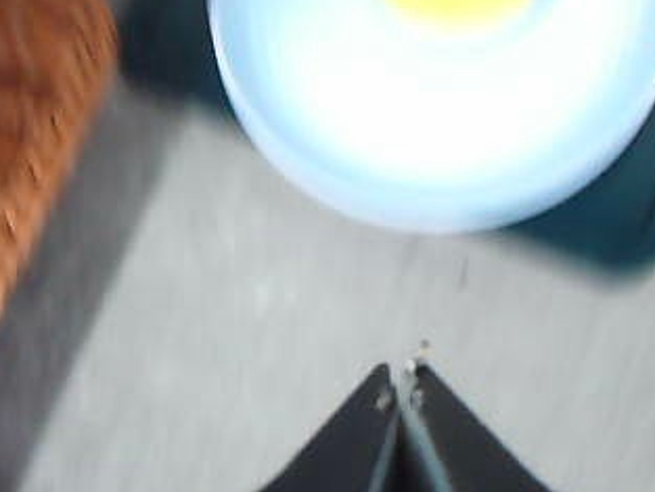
**Estimate the camera's range to the spot at (x=517, y=135).
(A) 140.4 cm (B) 92.2 cm (C) 60.6 cm (D) 39.8 cm**
D

**What is the Euclidean distance between the spot at (x=239, y=403) and the spot at (x=509, y=308)?
(A) 3.0 cm (B) 11.9 cm (C) 6.0 cm (D) 23.9 cm**
B

**Could you tell me how far apart the spot at (x=95, y=363) and the spot at (x=517, y=135) really are?
(A) 85.1 cm (B) 173.8 cm (C) 41.7 cm (D) 20.4 cm**
D

